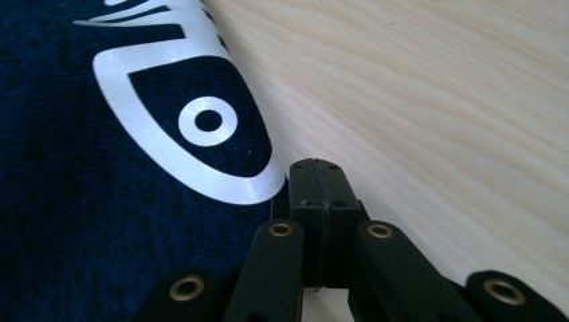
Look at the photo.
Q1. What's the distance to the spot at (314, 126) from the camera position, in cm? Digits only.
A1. 14

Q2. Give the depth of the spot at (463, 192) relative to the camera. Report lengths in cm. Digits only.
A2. 12

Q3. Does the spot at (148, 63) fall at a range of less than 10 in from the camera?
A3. yes

